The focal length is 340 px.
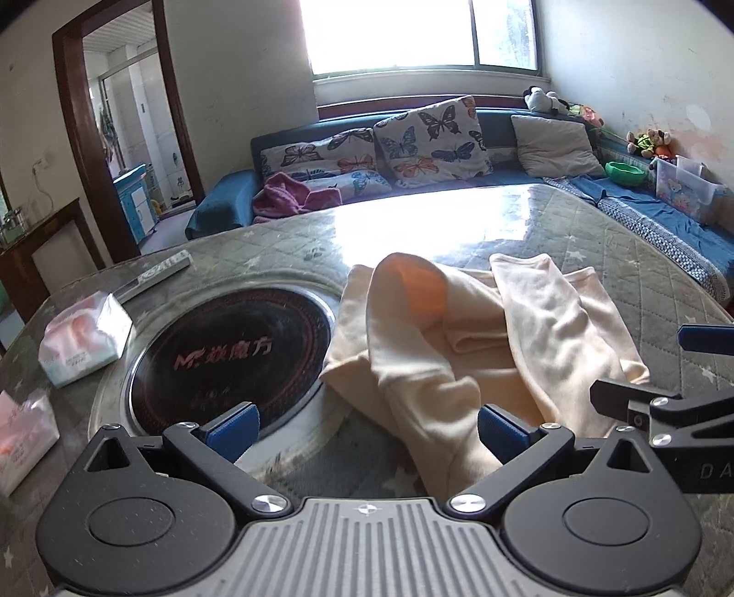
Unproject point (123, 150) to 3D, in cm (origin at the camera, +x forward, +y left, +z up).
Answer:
(273.0, 274.2, 193.5)

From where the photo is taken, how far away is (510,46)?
200.4cm

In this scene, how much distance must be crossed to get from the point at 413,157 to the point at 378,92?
0.966 metres

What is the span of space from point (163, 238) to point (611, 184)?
133.37 inches

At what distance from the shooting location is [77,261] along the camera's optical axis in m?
1.730

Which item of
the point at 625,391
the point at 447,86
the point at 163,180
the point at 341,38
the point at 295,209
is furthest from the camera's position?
the point at 163,180

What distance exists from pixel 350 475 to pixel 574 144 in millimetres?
2323

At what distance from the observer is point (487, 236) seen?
1.433ft

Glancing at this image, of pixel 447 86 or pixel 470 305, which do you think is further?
pixel 447 86

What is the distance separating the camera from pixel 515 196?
55.3 cm

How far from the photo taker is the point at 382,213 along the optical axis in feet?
1.746

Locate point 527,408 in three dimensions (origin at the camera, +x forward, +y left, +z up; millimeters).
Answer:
(212, -111, -59)

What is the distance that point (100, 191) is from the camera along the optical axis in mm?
1638

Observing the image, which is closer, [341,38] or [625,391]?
[625,391]

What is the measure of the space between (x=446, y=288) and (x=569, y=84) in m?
2.989

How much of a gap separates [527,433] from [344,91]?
2650mm

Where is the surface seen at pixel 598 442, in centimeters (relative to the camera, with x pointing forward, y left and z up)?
(7.8, -6.8, -3.5)

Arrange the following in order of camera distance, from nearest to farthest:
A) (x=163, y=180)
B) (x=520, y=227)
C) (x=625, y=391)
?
(x=625, y=391) → (x=520, y=227) → (x=163, y=180)

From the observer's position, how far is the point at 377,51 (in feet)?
6.599

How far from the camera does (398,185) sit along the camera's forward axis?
1.659m

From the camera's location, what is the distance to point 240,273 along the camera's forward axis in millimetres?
437

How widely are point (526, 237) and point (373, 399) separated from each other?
0.341 metres
